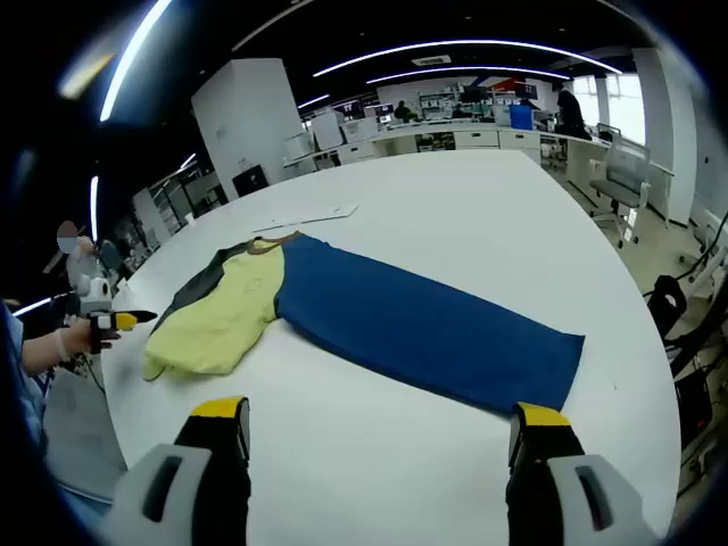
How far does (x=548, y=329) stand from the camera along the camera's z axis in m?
0.17

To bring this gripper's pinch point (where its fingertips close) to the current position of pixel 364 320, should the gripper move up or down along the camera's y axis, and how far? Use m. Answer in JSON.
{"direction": "up", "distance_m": 0.028}

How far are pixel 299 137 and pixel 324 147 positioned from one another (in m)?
0.33

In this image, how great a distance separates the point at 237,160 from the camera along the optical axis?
233.9 centimetres

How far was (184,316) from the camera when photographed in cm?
26.1

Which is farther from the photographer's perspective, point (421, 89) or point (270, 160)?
point (421, 89)

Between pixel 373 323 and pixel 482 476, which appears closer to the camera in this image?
pixel 482 476

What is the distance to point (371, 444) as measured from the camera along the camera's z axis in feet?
0.46

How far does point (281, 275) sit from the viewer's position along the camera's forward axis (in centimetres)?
32.8

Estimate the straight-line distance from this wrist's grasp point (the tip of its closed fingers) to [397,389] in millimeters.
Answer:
45

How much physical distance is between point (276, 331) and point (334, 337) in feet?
0.26

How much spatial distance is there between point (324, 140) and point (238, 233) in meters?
2.03

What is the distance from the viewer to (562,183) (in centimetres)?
216.2

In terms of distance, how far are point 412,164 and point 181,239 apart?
4.142 feet

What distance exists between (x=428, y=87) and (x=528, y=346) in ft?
21.65

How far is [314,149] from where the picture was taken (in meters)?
2.25

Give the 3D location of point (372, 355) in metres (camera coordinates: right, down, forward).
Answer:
(-0.003, 0.053, 0.194)

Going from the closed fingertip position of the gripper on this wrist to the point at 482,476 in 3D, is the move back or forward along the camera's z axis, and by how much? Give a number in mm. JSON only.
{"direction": "back", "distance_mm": 24}

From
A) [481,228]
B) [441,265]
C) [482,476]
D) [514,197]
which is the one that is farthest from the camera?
[514,197]

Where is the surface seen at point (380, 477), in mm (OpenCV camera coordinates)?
(3, 119, 120)

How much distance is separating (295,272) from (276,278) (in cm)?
3.0

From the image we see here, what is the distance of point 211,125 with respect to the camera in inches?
79.35

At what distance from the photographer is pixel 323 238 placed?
402 mm

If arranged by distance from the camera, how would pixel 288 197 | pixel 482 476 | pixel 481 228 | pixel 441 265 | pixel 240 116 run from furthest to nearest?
pixel 240 116 > pixel 288 197 > pixel 481 228 > pixel 441 265 > pixel 482 476

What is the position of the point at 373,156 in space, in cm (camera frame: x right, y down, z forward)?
(-2.3, -128.4, 203.5)

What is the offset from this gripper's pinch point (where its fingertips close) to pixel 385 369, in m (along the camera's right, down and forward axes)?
(-0.004, 0.006, 0.055)

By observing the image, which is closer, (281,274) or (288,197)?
(281,274)
